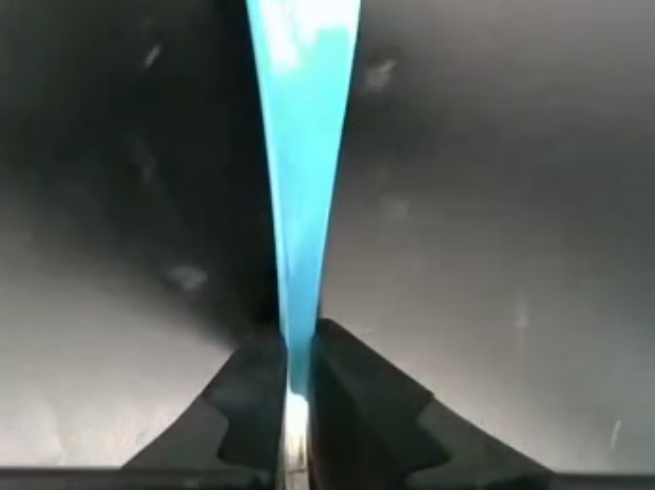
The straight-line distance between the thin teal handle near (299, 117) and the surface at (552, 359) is 8 cm.
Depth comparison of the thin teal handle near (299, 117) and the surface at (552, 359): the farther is the surface at (552, 359).
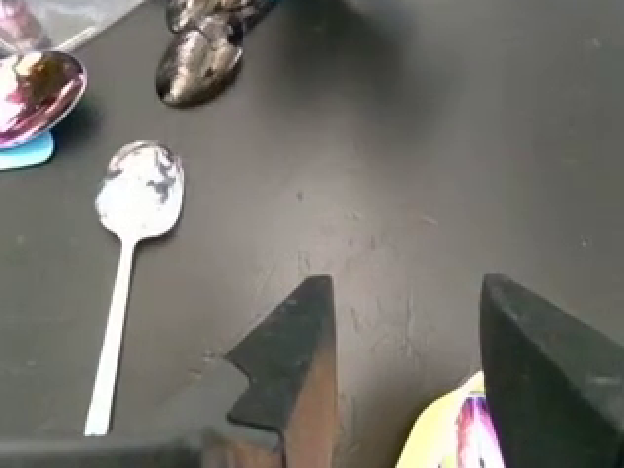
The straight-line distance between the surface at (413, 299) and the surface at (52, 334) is 17 cm.
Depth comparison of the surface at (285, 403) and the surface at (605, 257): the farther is the surface at (605, 257).
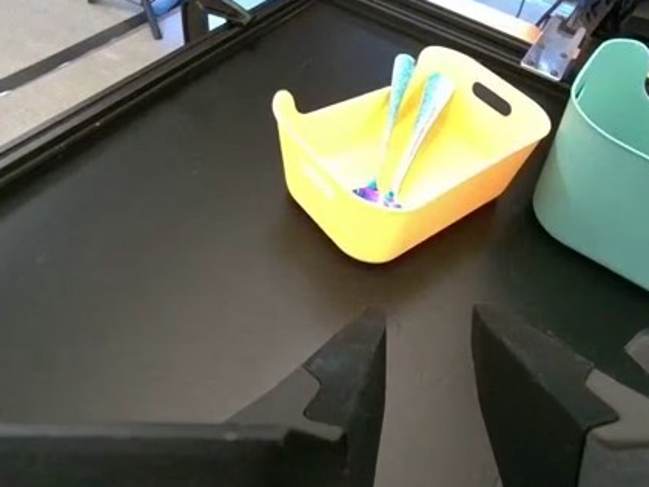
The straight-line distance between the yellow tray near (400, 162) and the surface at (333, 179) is 13 cm.
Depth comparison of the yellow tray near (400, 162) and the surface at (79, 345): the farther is the yellow tray near (400, 162).
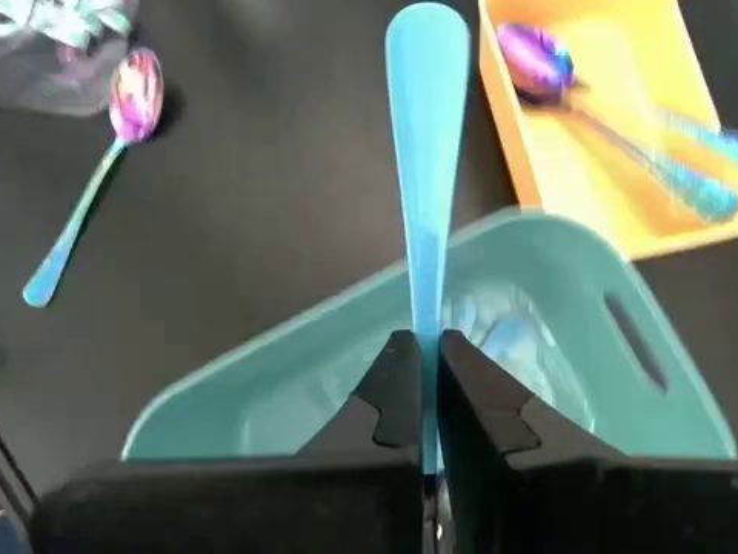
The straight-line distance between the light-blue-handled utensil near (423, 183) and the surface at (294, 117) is 31 cm.
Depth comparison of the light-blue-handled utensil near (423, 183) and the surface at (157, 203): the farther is the surface at (157, 203).
